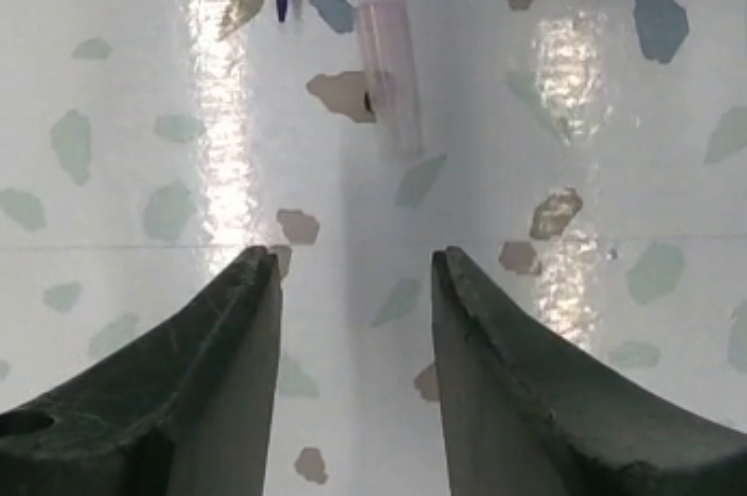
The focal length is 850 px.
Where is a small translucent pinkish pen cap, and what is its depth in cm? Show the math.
Location: (378, 20)
Opposite edges: (378, 2), (402, 157)
Size in pixels = sqrt((402 - 378)**2 + (157 - 2)**2) = 157 px
Real size ~ 3.5 cm
Distance from the camera = focal length * real size / size in pixels = 850 * 3.5 / 157 = 18.9 cm
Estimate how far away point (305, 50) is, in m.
0.19
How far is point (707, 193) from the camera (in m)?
0.19
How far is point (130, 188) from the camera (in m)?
0.20
